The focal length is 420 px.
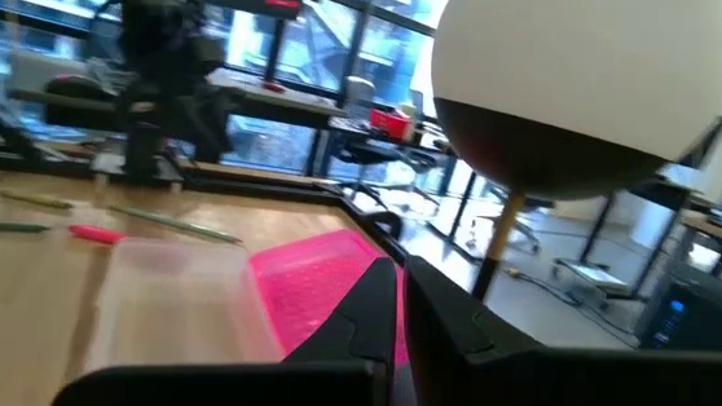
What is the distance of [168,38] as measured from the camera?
0.494m

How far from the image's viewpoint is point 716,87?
236mm

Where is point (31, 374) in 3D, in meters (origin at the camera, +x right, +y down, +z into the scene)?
(-0.232, 0.121, 0.290)

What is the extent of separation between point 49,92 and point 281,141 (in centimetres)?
260.6

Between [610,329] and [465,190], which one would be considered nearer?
[610,329]

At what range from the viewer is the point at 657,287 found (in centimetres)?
270.5

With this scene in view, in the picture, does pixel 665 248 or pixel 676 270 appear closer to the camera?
pixel 676 270

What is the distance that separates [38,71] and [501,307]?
2.649 metres

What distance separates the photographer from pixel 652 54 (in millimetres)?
228

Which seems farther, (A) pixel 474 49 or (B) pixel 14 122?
(B) pixel 14 122

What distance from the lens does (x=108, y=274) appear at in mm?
399

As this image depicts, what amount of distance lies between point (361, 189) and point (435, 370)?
3.761 m

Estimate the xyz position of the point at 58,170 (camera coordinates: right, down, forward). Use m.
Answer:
(-0.450, -0.049, 0.613)

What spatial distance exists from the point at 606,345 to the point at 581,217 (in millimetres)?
2310

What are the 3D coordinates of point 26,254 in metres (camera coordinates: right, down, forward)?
(-0.339, 0.052, 0.417)

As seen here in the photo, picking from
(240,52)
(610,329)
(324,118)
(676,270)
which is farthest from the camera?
(240,52)

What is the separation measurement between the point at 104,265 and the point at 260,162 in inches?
119.00

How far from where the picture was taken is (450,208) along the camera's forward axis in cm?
417.4

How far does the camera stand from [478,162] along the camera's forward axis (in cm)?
29.8

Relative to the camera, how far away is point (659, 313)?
2.550 m

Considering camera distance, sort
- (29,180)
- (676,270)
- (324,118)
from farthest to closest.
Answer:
(676,270) > (324,118) > (29,180)

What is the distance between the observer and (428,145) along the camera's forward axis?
2.963 m

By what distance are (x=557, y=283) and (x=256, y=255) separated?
11.296 feet
